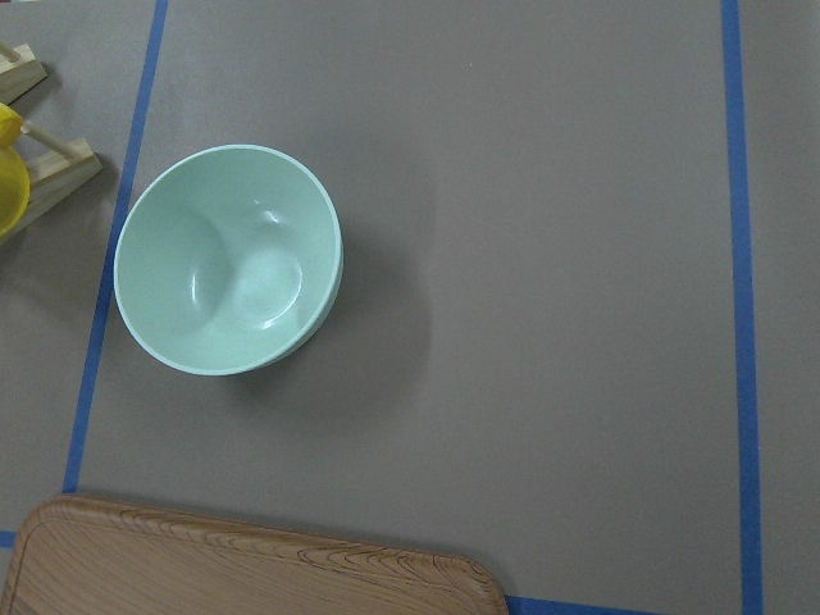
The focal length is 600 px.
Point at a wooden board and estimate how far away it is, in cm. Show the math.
Location: (92, 556)
Edge pixels: (13, 555), (446, 555)
Span in pixels = 446 - 13 = 433 px
Actual span: about 26.4 cm
Depth = focal length * actual span / span in pixels = 600 * 26.4 / 433 = 36.6 cm
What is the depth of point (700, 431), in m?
0.324
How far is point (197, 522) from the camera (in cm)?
35.1
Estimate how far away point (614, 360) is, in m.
0.340
